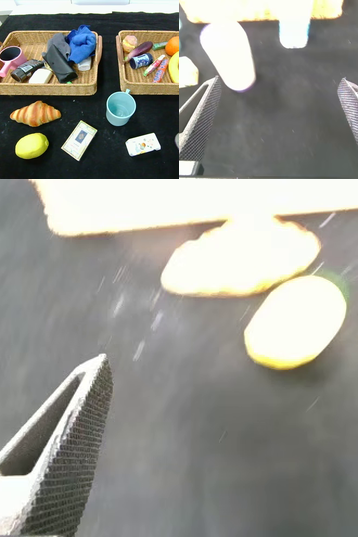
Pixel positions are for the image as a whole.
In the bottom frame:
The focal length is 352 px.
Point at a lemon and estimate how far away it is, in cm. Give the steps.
Location: (296, 320)
Edges: (266, 299), (324, 347)
Span in pixels = √((324 - 266)² + (347 - 299)²) = 75 px
Physical span ≈ 6.4 cm
Depth = focal length × physical span / span in pixels = 352 × 6.4 / 75 = 30.0 cm
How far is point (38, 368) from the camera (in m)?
0.314
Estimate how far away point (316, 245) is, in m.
0.400
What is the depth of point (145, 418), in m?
0.294
